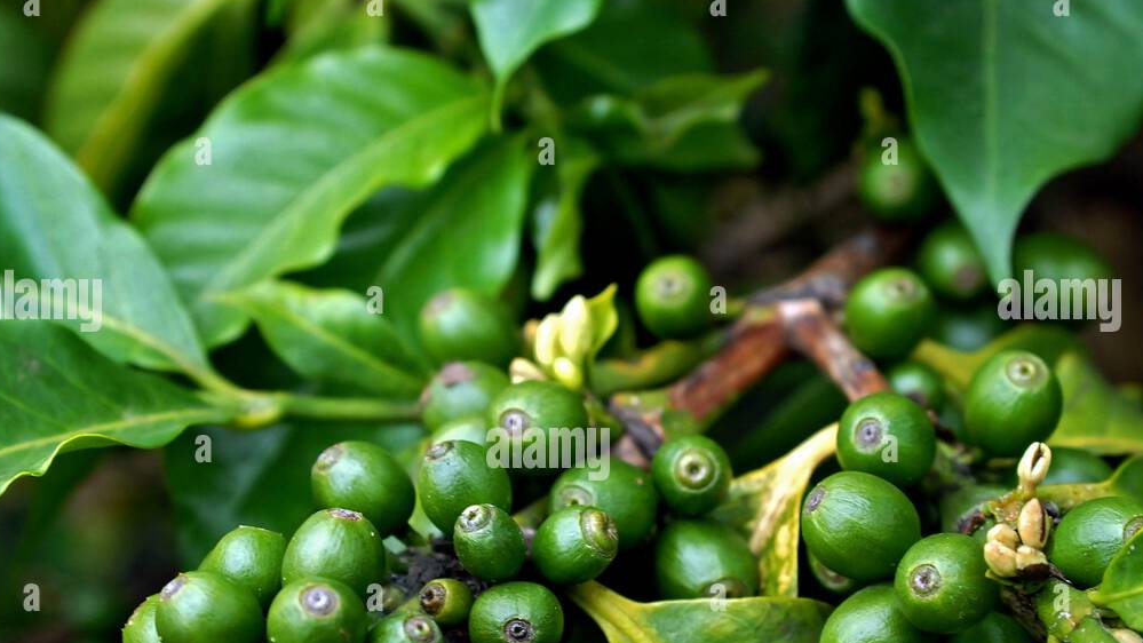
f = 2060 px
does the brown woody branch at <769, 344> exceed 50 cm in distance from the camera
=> no
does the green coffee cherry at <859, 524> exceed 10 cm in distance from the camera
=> yes
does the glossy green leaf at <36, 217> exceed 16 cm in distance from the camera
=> yes
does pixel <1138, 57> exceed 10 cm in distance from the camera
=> yes
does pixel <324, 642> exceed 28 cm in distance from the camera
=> no
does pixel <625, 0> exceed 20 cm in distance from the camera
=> yes
